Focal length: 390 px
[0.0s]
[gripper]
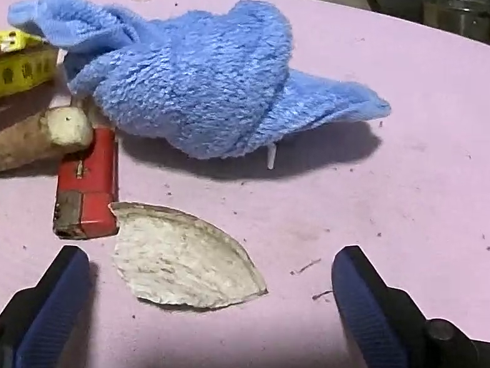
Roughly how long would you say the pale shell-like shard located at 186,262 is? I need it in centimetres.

5

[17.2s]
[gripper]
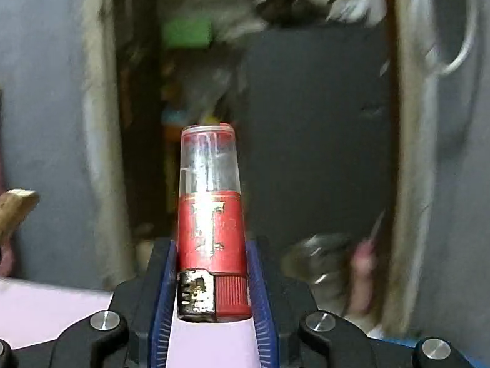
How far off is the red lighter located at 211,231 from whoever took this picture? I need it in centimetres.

13

